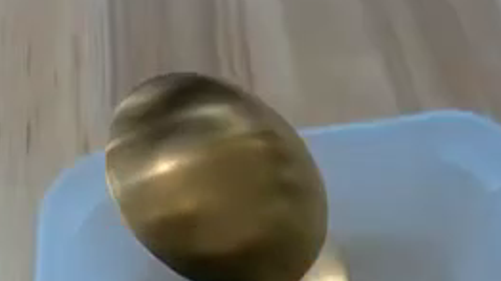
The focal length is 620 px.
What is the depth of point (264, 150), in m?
0.088
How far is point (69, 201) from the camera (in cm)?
24.4
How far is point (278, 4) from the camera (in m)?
0.269
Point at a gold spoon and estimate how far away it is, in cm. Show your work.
Pixel: (217, 186)
Edge pixels: (106, 162), (325, 206)
Size in pixels = √((325 - 106)² + (206 - 162)²) = 223 px
Physical size ≈ 3.3 cm
Depth = focal length × physical size / size in pixels = 620 × 3.3 / 223 = 9.2 cm
